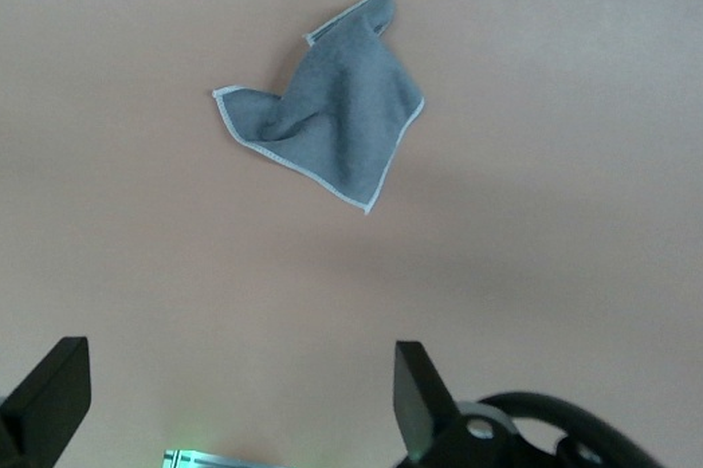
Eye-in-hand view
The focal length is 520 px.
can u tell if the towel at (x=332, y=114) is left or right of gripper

right

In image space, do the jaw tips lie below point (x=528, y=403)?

no

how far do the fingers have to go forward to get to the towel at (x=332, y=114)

14.7 in

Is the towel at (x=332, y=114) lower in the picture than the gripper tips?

no

